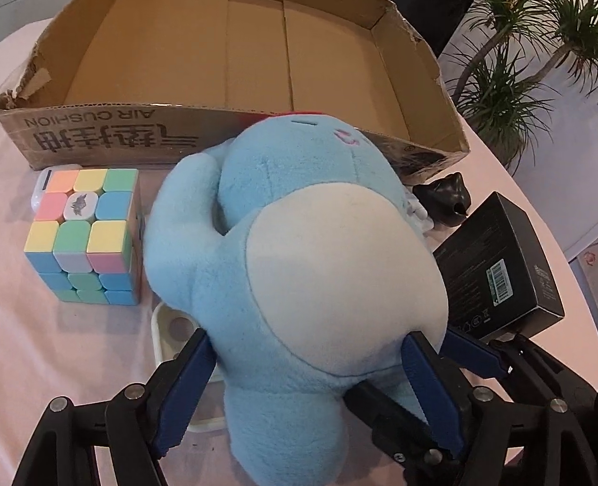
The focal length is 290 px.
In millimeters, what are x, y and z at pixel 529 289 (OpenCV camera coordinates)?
(135, 26, 133)

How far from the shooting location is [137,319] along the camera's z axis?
0.147 meters

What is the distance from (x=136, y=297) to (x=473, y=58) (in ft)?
6.027

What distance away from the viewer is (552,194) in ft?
4.287

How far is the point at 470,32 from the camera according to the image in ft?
3.756

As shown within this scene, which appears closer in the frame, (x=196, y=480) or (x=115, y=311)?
(x=196, y=480)

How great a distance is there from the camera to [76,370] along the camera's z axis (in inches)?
4.46

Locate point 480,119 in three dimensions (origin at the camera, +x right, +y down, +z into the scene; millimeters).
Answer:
(958, -674, 1255)

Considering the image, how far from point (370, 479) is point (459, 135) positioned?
34.3cm

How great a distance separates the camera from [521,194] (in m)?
0.542

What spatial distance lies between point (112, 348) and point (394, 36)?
0.562 meters

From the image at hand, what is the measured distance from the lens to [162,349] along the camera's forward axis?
14.0 centimetres

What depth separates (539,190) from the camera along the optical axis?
1370 millimetres

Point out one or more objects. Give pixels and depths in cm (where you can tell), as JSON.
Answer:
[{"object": "small black figurine", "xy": [444, 201], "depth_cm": 27.6}, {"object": "pastel puzzle cube", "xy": [83, 238]}, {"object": "black carton", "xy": [498, 262]}, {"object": "blue plush toy", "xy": [305, 267]}, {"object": "open cardboard box", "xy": [116, 130]}, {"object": "white tray", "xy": [173, 328], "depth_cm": 15.0}]

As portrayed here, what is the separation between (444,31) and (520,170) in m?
0.972

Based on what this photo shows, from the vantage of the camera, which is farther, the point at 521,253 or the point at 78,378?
the point at 521,253

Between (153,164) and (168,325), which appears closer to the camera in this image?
(168,325)

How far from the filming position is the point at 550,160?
1.255 m
